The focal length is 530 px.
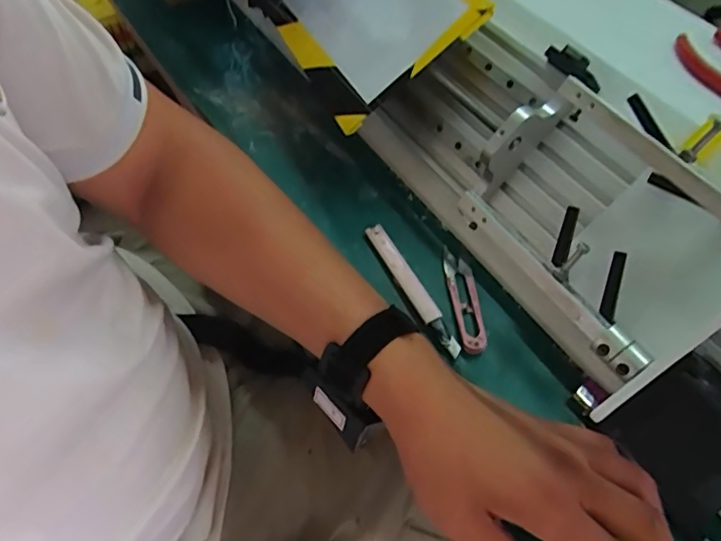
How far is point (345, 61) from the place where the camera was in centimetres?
45.2

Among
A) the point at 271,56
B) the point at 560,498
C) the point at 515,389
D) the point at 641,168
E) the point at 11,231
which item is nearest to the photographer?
the point at 11,231

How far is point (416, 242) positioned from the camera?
463 mm

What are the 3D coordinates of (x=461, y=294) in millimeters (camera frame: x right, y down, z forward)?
(83, 19, 430)

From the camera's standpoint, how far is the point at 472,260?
45.1 cm

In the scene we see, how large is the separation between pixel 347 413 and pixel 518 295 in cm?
16.5

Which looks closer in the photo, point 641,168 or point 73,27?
point 73,27

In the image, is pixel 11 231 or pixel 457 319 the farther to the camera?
pixel 457 319

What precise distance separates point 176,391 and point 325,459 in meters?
0.188

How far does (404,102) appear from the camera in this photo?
0.467 meters

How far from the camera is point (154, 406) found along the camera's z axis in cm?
35.5

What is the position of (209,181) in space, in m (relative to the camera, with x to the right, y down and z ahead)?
(-0.103, -0.061, 0.360)

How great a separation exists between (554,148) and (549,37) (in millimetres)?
86

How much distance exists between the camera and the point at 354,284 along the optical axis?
1.192ft

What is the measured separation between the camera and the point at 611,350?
0.273 m

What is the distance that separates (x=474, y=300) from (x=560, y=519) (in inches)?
7.05

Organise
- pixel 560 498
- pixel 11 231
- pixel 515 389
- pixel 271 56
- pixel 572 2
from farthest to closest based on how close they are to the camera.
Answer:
pixel 271 56 > pixel 572 2 > pixel 515 389 > pixel 560 498 > pixel 11 231

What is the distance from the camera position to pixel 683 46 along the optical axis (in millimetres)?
390

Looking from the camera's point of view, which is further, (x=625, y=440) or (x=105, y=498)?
(x=105, y=498)

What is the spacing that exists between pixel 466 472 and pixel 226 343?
0.312 metres

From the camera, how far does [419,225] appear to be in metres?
0.474

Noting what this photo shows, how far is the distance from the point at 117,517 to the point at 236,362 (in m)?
0.245

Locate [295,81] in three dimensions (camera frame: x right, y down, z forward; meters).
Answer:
(-0.070, -0.203, 0.567)
